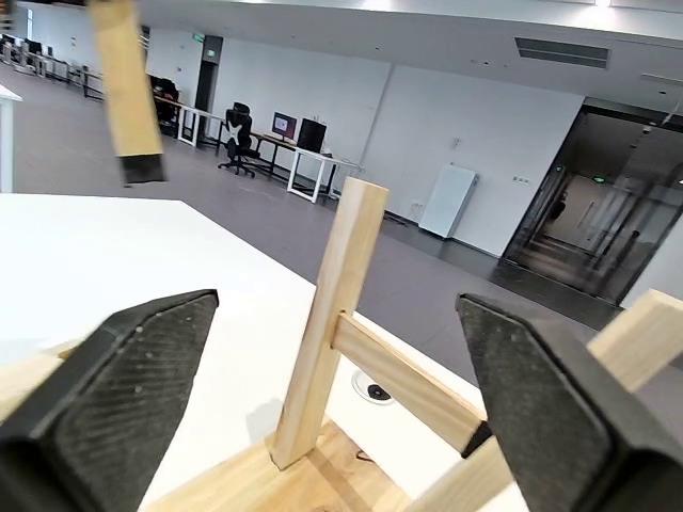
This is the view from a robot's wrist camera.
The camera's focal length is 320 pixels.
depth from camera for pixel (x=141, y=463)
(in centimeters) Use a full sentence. Pixel (x=141, y=463) lies at roughly 6.5 cm from the camera.
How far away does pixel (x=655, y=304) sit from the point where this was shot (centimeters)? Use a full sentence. Pixel (x=655, y=304) lies at roughly 11.9 cm from the camera.
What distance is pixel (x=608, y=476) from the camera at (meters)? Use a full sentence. Pixel (x=608, y=476) is at a depth of 0.047 m.
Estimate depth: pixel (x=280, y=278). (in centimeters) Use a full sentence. From the viewpoint of this photo, pixel (x=280, y=278) is 58.0 cm away.
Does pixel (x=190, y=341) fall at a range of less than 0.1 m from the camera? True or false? True
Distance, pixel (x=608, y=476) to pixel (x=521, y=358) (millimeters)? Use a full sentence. A string stretched from pixel (x=608, y=476) to pixel (x=521, y=358) would measure 25 mm.
